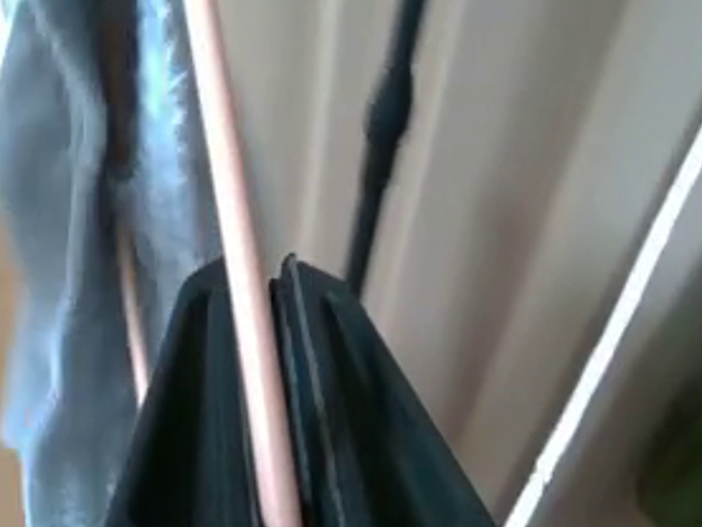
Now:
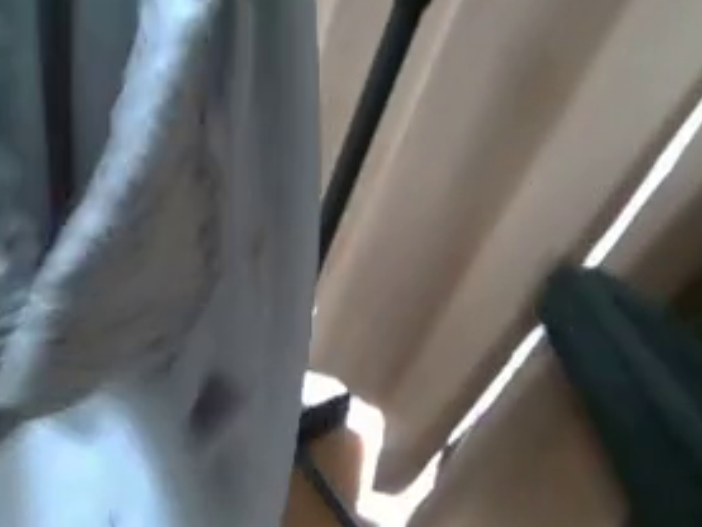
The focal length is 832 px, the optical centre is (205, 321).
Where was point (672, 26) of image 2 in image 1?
[614, 172]
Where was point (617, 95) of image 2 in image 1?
[579, 232]
